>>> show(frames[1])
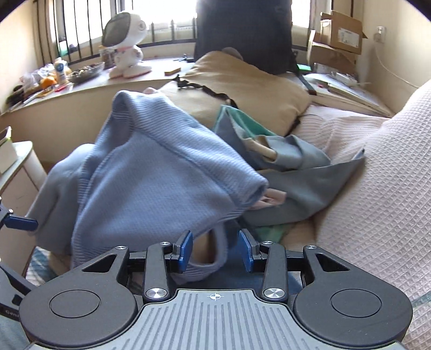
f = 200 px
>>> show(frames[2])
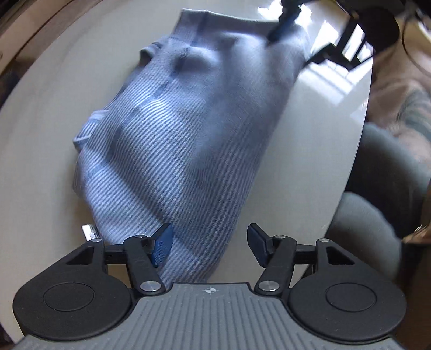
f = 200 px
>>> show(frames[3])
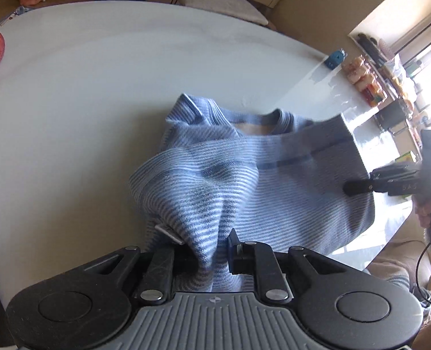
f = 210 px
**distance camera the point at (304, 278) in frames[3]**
70mm.

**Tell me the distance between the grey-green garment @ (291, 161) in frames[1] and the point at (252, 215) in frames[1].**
Around 109mm, point to point.

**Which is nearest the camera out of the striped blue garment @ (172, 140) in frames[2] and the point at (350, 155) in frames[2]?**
Looks like the striped blue garment @ (172, 140) in frames[2].

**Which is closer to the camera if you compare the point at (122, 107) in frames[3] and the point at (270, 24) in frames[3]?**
The point at (122, 107) in frames[3] is nearer the lens.

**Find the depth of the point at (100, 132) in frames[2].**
Close to 173mm.

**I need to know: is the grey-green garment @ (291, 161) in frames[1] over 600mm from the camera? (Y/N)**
N

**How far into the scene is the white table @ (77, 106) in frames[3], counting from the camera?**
209mm.

